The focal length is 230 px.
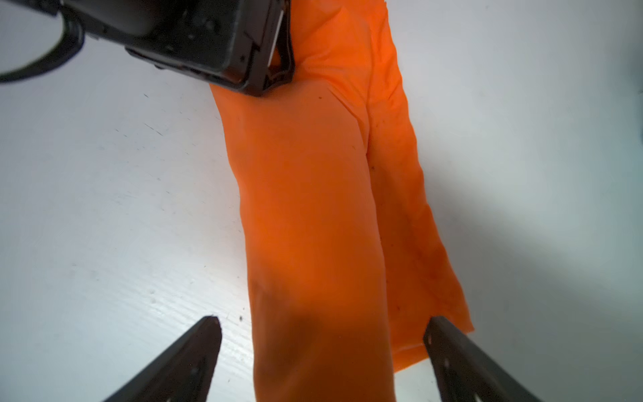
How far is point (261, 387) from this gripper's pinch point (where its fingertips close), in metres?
0.044

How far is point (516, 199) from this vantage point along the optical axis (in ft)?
0.768

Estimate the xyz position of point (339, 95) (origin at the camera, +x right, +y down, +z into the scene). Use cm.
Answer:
(1.3, -6.8, 15.9)

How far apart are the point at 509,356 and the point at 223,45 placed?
0.314 metres

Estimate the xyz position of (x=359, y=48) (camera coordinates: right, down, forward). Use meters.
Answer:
(0.030, -0.108, 0.174)

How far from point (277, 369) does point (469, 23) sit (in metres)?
0.352

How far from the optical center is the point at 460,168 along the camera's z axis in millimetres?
227

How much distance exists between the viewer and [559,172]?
249mm

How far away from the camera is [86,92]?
175 millimetres

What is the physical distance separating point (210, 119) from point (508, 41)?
337mm

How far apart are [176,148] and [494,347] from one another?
324 millimetres

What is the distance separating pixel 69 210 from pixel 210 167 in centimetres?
10.0

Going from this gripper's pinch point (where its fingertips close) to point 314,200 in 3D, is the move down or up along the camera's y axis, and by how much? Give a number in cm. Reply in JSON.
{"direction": "up", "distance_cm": 5.0}

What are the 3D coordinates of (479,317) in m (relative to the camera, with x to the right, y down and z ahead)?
(0.147, 0.103, 0.210)

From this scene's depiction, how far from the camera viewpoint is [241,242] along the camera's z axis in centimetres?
18.1

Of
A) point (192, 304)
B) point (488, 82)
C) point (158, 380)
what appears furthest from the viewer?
point (488, 82)

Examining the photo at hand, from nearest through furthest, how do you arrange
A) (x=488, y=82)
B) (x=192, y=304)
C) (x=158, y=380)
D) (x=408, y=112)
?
(x=158, y=380) < (x=192, y=304) < (x=408, y=112) < (x=488, y=82)

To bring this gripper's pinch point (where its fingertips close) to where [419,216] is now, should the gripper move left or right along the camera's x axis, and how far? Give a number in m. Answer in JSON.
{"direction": "right", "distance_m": 0.090}

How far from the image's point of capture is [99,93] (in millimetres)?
176

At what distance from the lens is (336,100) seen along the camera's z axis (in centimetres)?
15.5

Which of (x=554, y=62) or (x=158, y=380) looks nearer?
(x=158, y=380)

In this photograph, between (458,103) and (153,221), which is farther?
(458,103)

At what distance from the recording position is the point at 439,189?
0.719 feet

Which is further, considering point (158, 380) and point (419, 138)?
point (419, 138)

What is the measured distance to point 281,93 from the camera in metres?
0.143

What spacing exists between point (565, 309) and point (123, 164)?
16.67 inches

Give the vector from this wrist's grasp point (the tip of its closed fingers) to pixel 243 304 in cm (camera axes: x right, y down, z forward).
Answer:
(-6.1, 2.5, 8.0)
